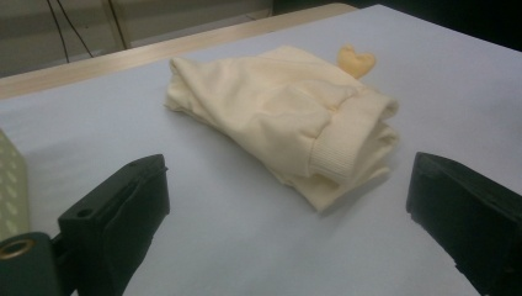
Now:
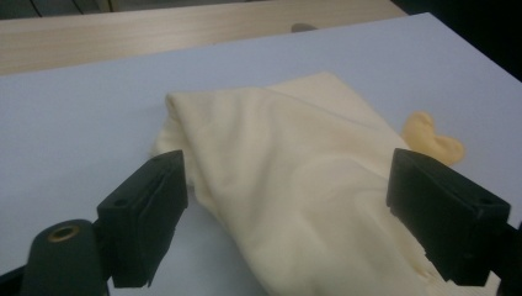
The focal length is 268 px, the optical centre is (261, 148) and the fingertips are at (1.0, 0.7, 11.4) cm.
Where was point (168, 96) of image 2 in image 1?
[170, 61]
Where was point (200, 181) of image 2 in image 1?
[194, 100]
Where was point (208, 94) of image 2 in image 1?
[199, 62]
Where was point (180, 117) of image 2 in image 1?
[180, 72]
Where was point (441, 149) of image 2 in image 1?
[359, 62]
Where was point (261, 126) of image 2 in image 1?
[234, 72]
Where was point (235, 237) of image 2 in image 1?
[217, 119]
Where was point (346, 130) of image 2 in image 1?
[294, 67]
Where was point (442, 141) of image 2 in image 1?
[360, 57]
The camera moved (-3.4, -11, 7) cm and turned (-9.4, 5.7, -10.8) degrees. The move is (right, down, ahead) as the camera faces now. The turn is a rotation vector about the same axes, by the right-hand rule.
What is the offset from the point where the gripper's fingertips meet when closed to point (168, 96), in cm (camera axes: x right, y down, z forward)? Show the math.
Same point in image 1: (170, 61)
Lens distortion: small
Without the rotation = (170, 61) rotated by (9.4, -5.7, 10.8) degrees = (156, -16)
Parallax in y = -16 - 96 = -112 px
Pixels from centre = -16 - 148 = -164 px
Depth = (focal length * move down - pixels from centre * move ahead) / parallax = (268 * (-11) - (-164) * 7) / (-112) = (-2948 - (-1148)) / (-112) = -1800 / (-112) = 16.1 cm
Right of the camera = (x - centre x) * depth / focal length = (168 - 261) * 16.1 / 268 = -5.6 cm
Down from the camera = (y - centre y) * depth / focal length = (96 - 148) * 16.1 / 268 = -3.1 cm
Offset = (right, down, depth) - fingertips = (-5.6, -3.1, 16.1) - (1.0, 0.7, 11.4) = (-6.6, -3.8, 4.7) cm
Between the fingers? no
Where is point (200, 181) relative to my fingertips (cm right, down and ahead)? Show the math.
Same point in image 1: (194, 100)
Lens distortion: small
Without the rotation = (194, 100) rotated by (9.4, -5.7, 10.8) degrees = (176, 35)
Parallax in y = 35 - 181 = -146 px
Pixels from centre = 35 - 148 = -113 px
Depth = (focal length * move down - pixels from centre * move ahead) / parallax = (268 * (-11) - (-113) * 7) / (-146) = (-2948 - (-791)) / (-146) = -2157 / (-146) = 14.8 cm
Right of the camera = (x - centre x) * depth / focal length = (200 - 261) * 14.8 / 268 = -3.4 cm
Down from the camera = (y - centre y) * depth / focal length = (181 - 148) * 14.8 / 268 = 1.8 cm
Offset = (right, down, depth) - fingertips = (-3.4, 1.8, 14.8) - (1.0, 0.7, 11.4) = (-4.4, 1.1, 3.4) cm
Between the fingers? no
